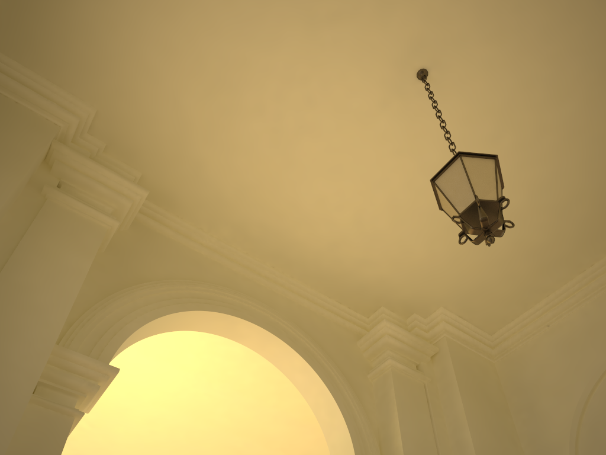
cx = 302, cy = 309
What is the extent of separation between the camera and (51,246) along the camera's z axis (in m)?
4.36

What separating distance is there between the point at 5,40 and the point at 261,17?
230 cm

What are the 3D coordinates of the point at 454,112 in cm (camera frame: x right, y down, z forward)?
(148, -193, 506)

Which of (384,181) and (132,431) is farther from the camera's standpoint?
(132,431)

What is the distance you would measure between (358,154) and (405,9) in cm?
137

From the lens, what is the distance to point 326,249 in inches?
246

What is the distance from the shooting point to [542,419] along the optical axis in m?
6.33

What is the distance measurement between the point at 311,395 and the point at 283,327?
84 cm

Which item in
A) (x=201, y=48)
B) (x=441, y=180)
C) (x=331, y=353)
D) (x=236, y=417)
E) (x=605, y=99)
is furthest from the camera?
(x=236, y=417)

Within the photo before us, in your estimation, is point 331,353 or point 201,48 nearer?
point 201,48

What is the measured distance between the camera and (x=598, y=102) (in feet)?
16.4

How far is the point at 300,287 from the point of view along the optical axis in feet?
21.7

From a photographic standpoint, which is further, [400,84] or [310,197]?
[310,197]

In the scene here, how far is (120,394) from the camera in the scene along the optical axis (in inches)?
336

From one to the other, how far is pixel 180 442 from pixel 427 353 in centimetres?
512

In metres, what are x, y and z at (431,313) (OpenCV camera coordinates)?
(1.74, 0.04, 7.02)

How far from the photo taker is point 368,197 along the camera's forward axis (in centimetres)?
575

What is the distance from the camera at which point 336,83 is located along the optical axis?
487 centimetres

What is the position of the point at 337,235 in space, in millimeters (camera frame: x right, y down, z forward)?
(401, -881, 6115)

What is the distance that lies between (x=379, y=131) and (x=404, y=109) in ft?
1.04

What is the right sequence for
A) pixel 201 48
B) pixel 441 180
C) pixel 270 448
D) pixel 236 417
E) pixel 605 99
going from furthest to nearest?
pixel 270 448, pixel 236 417, pixel 605 99, pixel 201 48, pixel 441 180

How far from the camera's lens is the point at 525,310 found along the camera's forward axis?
6983 millimetres

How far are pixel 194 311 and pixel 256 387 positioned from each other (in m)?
3.34
